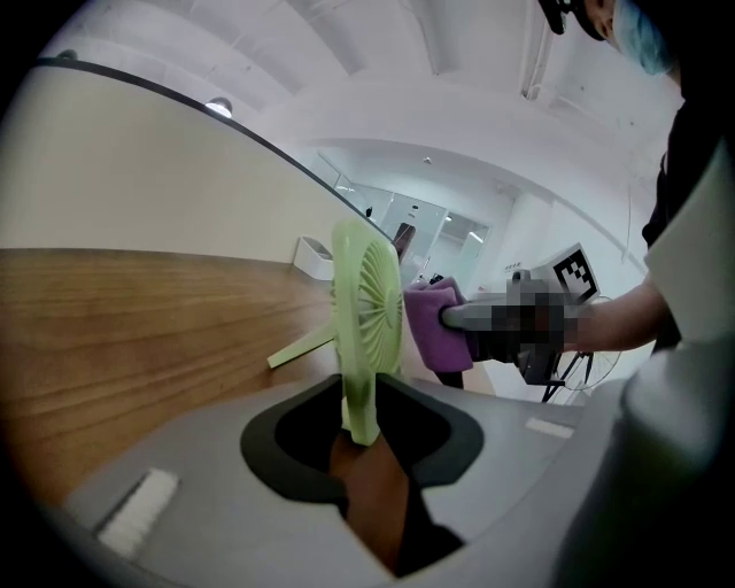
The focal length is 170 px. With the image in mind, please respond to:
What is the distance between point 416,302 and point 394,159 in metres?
4.29

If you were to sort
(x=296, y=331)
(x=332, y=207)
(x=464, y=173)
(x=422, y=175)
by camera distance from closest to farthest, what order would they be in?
(x=296, y=331), (x=332, y=207), (x=464, y=173), (x=422, y=175)

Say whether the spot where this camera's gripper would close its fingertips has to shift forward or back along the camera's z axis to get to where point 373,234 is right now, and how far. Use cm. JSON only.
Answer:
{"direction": "forward", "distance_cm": 2.6}

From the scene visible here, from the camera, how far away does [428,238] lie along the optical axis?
3413 mm

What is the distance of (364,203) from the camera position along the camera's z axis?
3959mm

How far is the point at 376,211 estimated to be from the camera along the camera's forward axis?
3.85 metres

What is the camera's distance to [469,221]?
313.3cm

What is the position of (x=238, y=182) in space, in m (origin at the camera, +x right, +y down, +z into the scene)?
(-0.250, -0.219, 0.270)

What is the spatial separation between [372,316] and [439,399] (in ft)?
0.22

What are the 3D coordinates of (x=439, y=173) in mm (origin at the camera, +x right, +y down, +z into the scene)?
(1588, -2420, 3020)

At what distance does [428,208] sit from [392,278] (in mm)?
3911

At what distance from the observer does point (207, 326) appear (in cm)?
14.4

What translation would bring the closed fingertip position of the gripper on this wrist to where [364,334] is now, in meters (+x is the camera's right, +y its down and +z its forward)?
(-0.007, -0.024, 0.001)

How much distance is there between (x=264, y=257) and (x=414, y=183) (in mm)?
3891

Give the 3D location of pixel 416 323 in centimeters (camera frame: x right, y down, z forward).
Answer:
(6.5, 4.0, 20.1)

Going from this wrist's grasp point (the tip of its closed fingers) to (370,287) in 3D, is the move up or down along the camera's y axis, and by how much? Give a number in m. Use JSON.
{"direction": "up", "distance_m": 0.055}

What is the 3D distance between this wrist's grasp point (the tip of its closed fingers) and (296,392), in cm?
5.2

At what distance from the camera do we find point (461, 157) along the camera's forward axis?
1410 millimetres

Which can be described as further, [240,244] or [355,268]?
[240,244]

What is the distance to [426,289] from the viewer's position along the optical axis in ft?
0.65

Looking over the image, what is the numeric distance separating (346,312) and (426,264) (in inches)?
152.07

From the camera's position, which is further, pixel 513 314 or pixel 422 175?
pixel 422 175

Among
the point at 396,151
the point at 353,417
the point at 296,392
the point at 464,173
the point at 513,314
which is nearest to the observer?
the point at 296,392

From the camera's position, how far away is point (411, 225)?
66.73 inches

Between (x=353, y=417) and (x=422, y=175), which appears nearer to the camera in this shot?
(x=353, y=417)

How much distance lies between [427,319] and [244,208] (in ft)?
1.34

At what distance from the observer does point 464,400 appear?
6.7 centimetres
